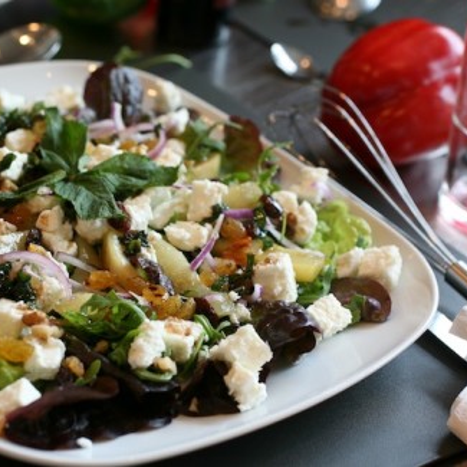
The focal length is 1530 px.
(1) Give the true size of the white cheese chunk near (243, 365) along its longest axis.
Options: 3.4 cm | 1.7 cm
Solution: 3.4 cm
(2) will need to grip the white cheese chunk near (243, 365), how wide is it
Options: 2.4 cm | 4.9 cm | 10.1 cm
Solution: 2.4 cm
